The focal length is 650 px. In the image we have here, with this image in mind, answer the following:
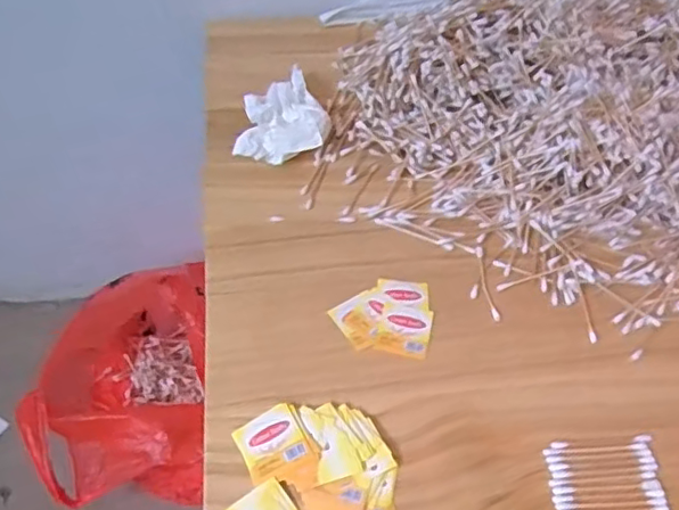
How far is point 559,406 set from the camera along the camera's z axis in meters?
0.46

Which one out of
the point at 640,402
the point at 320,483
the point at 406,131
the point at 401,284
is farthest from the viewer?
the point at 406,131

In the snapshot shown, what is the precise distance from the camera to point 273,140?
59.5 centimetres

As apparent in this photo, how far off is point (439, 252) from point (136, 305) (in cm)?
54.0

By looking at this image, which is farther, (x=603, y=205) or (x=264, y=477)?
(x=603, y=205)

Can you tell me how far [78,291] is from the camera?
4.125 ft

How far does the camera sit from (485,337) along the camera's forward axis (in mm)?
492

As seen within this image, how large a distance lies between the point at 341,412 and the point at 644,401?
216 millimetres

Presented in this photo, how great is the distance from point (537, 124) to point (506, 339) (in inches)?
8.39

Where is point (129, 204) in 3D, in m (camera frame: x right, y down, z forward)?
(-0.430, -0.104, 1.331)

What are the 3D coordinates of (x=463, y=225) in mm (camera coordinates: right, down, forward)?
(107, -25, 562)

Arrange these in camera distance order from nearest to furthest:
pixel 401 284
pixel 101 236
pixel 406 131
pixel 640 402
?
1. pixel 640 402
2. pixel 401 284
3. pixel 406 131
4. pixel 101 236

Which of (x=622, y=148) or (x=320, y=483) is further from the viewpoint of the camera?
(x=622, y=148)

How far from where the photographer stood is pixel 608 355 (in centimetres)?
48.6

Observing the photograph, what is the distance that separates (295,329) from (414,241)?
0.426 ft

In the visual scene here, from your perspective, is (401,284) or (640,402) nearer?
(640,402)

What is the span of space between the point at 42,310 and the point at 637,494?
3.399 ft

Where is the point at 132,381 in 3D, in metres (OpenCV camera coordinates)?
(-0.290, 0.178, 0.914)

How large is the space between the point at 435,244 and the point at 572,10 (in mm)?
289

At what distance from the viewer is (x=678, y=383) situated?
0.47 metres

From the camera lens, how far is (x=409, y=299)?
51.3 centimetres

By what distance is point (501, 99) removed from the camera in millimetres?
642

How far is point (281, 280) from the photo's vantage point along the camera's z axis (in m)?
0.52
